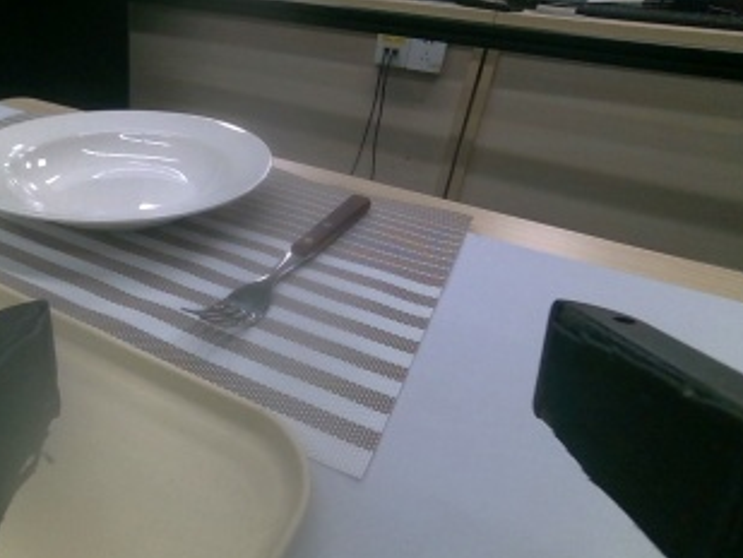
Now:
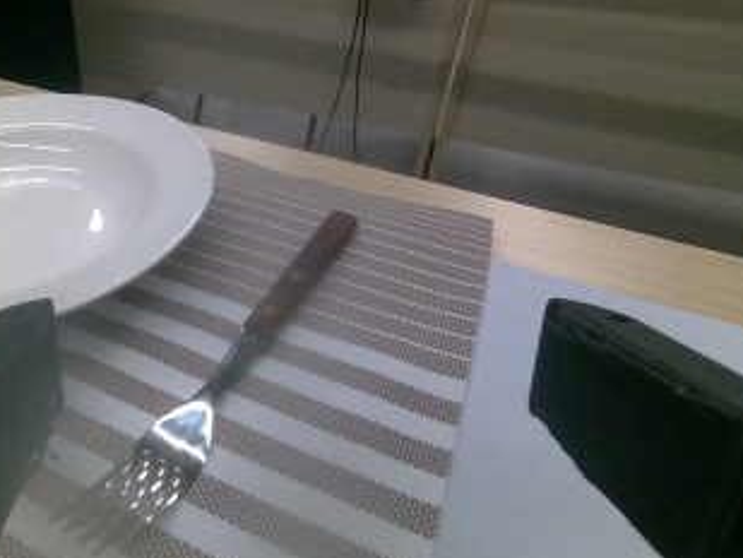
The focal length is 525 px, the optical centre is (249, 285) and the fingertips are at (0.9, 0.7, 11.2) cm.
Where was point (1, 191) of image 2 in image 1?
[123, 166]
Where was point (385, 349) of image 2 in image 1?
[388, 270]
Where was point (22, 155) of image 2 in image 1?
[136, 146]
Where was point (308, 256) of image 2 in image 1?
[336, 215]
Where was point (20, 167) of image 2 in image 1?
[134, 154]
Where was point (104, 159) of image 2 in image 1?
[191, 153]
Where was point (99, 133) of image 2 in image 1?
[190, 136]
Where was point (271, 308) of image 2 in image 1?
[311, 239]
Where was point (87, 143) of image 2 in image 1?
[181, 142]
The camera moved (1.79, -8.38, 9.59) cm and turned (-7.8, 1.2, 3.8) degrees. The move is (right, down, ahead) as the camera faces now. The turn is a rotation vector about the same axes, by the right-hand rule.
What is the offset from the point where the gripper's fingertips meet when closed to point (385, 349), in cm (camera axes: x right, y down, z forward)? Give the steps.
In image 1: (388, 270)
Lens distortion: small
Corrected for the turn = (388, 270) rotated by (7.8, -1.2, -3.8) degrees = (375, 189)
Parallax in y = 189 - 349 = -160 px
Pixels from centre = 189 - 285 = -96 px
Depth = (focal length · move down - pixels from centre · move ahead) / parallax = (525 · (-8.38) - (-96) · 9.59) / (-160) = (-4399.5 - (-920.64)) / (-160) = -3478.86 / (-160) = 21.7 cm
Right of the camera = (x - centre x) · depth / focal length = (385 - 249) · 21.7 / 525 = 5.6 cm
Down from the camera = (y - centre y) · depth / focal length = (349 - 285) · 21.7 / 525 = 2.6 cm
From the fingertips = (right, down, depth) - fingertips = (5.6, 2.6, 21.7) - (0.9, 0.7, 11.2) = (4.7, 1.9, 10.5) cm
Between the fingers? no
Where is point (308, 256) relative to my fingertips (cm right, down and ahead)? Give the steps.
In image 1: (336, 215)
Lens distortion: small
Corrected for the turn = (336, 215) rotated by (7.8, -1.2, -3.8) degrees = (320, 135)
Parallax in y = 135 - 256 = -121 px
Pixels from centre = 135 - 285 = -150 px
Depth = (focal length · move down - pixels from centre · move ahead) / parallax = (525 · (-8.38) - (-150) · 9.59) / (-121) = (-4399.5 - (-1438.5)) / (-121) = -2961 / (-121) = 24.5 cm
Right of the camera = (x - centre x) · depth / focal length = (308 - 249) · 24.5 / 525 = 2.8 cm
Down from the camera = (y - centre y) · depth / focal length = (256 - 285) · 24.5 / 525 = -1.4 cm
From the fingertips = (right, down, depth) - fingertips = (2.8, -1.4, 24.5) - (0.9, 0.7, 11.2) = (1.9, -2.1, 13.3) cm
Between the fingers? no
